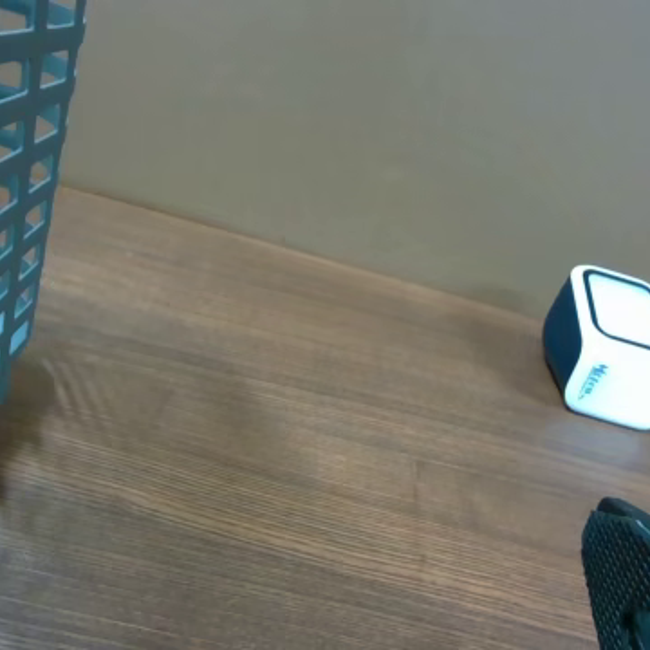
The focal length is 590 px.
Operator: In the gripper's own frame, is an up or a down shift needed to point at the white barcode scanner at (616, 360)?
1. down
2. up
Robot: 1
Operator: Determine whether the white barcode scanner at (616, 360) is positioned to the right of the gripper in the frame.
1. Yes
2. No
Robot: 1
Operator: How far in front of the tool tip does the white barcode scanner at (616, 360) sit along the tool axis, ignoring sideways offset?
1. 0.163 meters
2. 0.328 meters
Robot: 2
